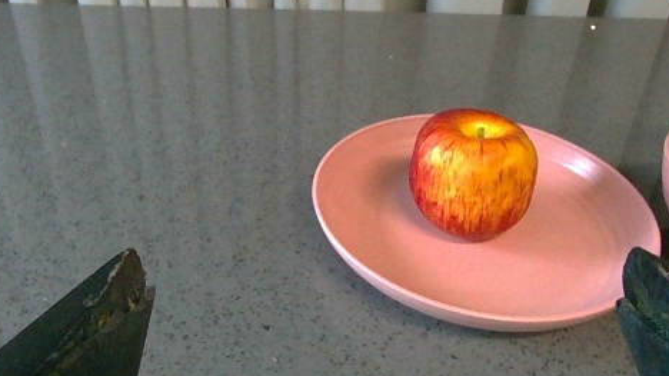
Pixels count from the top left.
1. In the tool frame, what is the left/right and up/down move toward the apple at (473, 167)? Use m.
0.071 metres to the right, then 0.094 metres down
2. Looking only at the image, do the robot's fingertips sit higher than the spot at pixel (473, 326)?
yes
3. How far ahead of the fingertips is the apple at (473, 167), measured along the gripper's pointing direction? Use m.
around 0.174 metres
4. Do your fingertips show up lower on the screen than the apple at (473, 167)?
yes
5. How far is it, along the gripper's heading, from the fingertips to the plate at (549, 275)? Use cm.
around 15.2 centimetres
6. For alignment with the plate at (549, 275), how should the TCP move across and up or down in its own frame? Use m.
0.115 metres to the right, then 0.150 metres down
